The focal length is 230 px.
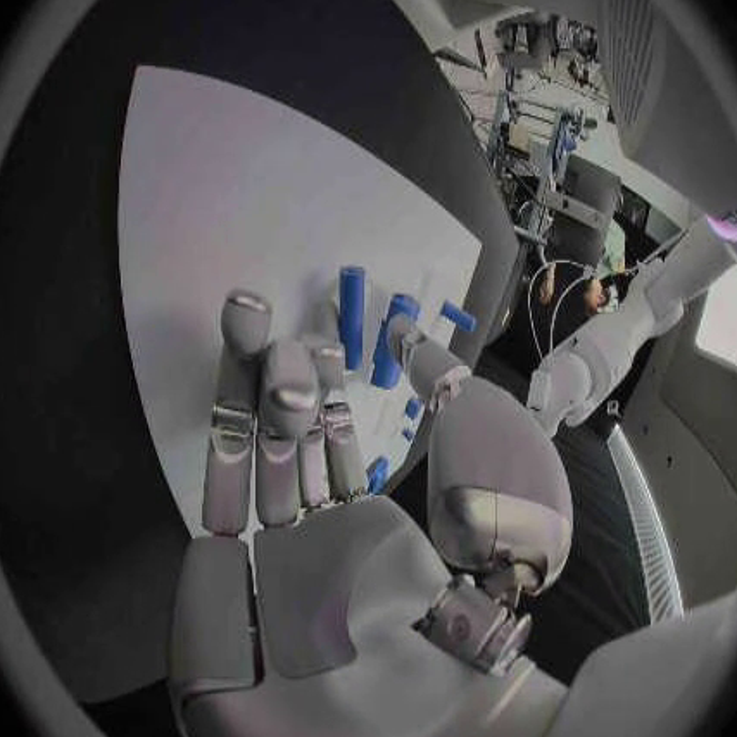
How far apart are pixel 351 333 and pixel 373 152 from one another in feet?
0.308

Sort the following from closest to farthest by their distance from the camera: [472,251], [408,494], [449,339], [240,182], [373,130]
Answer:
[240,182] → [373,130] → [472,251] → [449,339] → [408,494]

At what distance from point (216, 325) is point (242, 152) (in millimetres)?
64

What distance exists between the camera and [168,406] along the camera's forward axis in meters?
0.090

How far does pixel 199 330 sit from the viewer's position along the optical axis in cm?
9.1

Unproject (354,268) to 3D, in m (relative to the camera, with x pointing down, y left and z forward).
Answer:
(-0.048, 0.008, 0.134)

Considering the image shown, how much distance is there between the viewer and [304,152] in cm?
9.1

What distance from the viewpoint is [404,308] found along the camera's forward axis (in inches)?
6.31

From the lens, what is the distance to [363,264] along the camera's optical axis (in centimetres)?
15.3

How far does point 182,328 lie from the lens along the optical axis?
0.084 m

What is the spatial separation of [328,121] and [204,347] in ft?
0.362

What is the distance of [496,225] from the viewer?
0.337 metres

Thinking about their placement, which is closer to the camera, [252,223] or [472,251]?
[252,223]

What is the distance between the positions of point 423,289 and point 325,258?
0.420 ft

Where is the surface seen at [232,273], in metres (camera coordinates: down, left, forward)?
(-0.035, 0.063, 0.093)

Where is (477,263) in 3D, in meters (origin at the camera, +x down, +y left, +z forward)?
(-0.135, -0.174, 0.331)

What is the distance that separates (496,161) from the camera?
0.971 meters

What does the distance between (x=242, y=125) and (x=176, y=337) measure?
79 millimetres

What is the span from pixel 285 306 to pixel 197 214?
0.200ft

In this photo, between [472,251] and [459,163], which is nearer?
[459,163]

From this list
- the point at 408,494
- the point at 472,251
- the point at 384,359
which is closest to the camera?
the point at 384,359

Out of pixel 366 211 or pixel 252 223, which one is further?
pixel 366 211

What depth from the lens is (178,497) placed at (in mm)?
109
